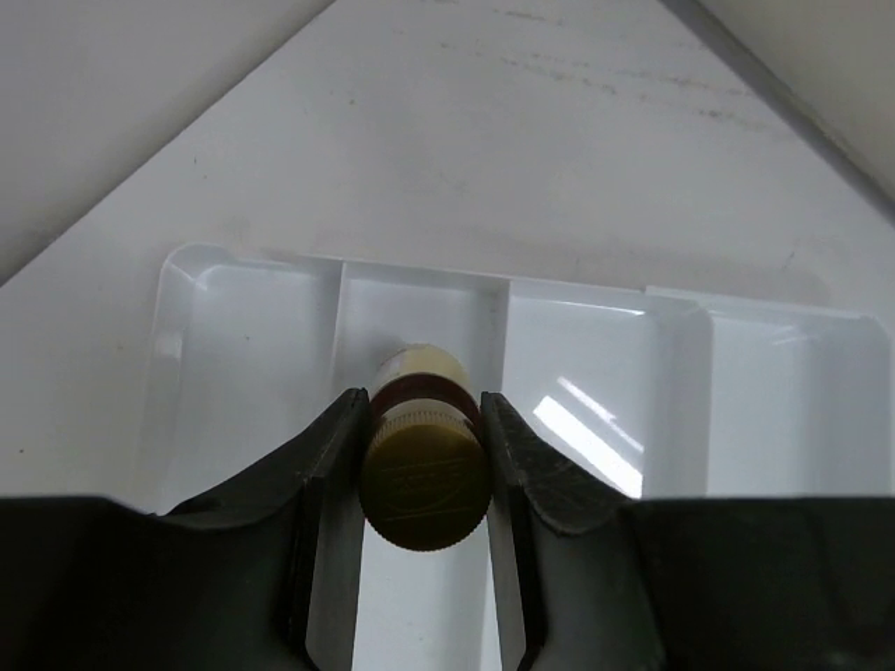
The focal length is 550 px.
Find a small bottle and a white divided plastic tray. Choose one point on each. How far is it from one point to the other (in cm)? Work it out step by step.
Small bottle: pixel (424, 474), depth ≈ 10.9 cm
White divided plastic tray: pixel (673, 392), depth ≈ 30.0 cm
Gap across the image ≈ 12.7 cm
Depth gap = 30.0 - 10.9 = 19.1 cm
Total distance = √(gap across the image² + depth gap²) = √(12.7² + 19.1²) = 22.9 cm
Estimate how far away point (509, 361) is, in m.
0.293
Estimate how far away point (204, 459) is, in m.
0.271
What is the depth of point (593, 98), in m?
0.321
